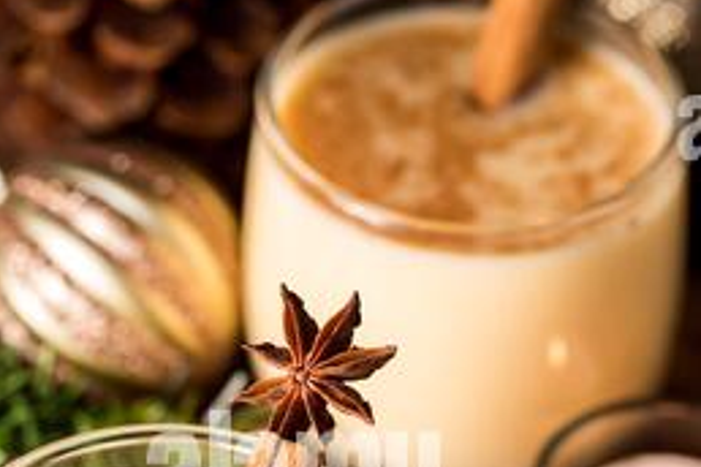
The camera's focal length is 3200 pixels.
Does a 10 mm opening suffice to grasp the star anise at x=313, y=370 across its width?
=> No.
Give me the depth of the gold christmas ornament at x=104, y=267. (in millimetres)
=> Approximately 690 mm.
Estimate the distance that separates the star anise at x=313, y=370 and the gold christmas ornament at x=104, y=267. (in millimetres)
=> It's about 164 mm.
